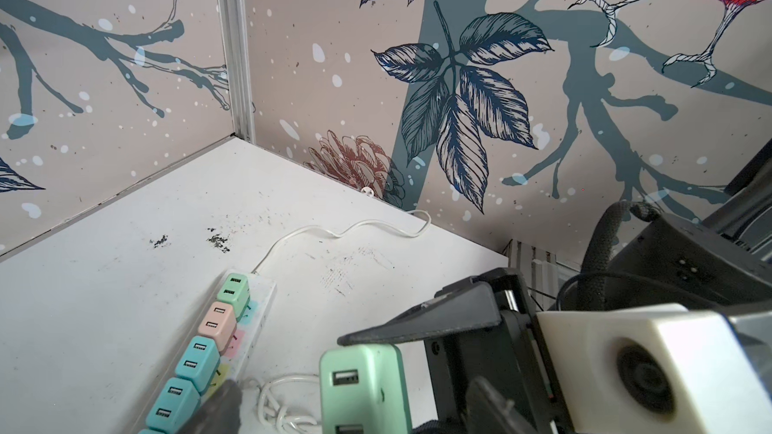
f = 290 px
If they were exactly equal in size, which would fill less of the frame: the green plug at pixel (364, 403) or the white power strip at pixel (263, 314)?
The white power strip
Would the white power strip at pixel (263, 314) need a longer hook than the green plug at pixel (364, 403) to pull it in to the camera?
Yes
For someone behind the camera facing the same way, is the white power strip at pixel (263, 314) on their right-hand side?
No
